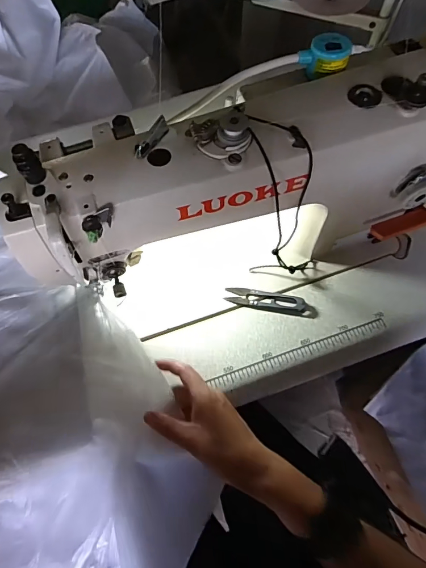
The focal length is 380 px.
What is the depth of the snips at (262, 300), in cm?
49.3
